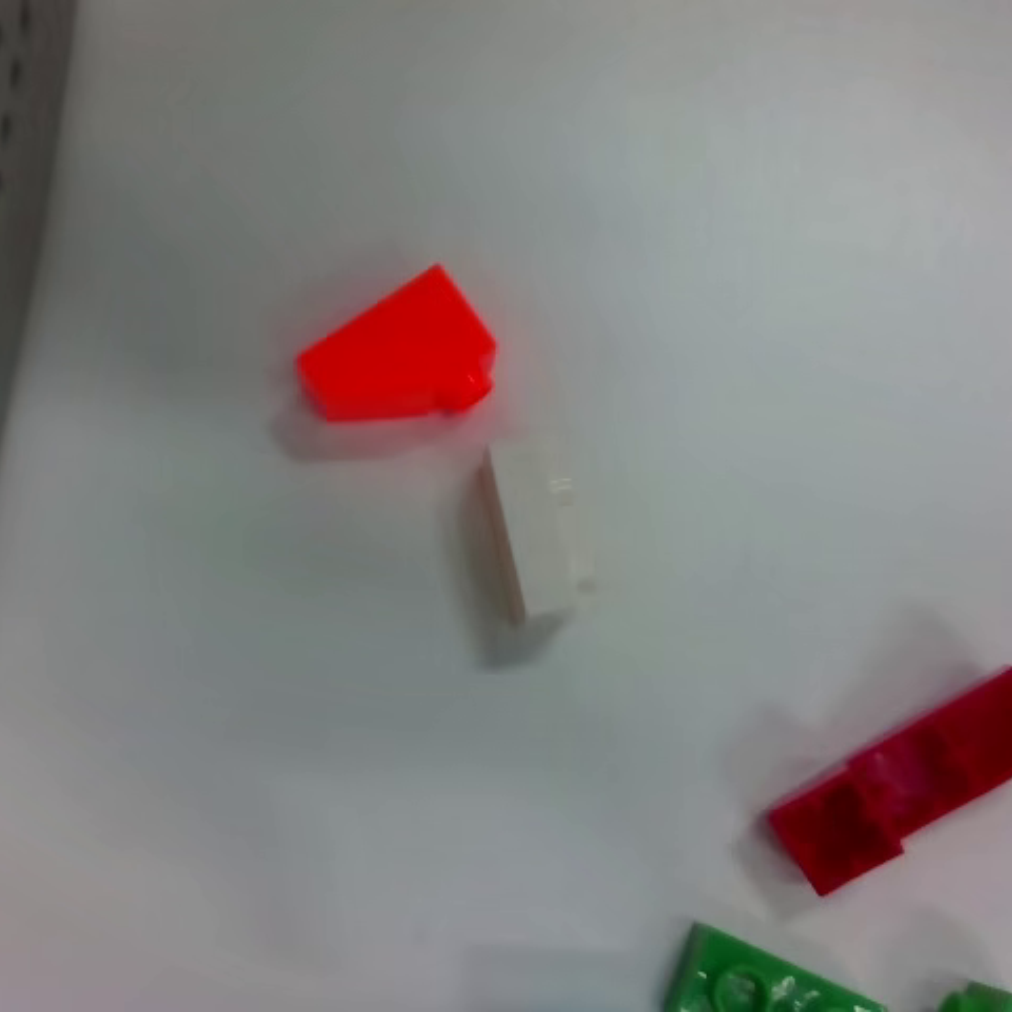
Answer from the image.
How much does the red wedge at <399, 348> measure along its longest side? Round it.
about 0.03m

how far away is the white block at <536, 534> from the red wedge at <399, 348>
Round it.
about 0.04m

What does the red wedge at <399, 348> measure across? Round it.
about 0.02m

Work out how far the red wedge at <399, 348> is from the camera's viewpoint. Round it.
about 0.23m

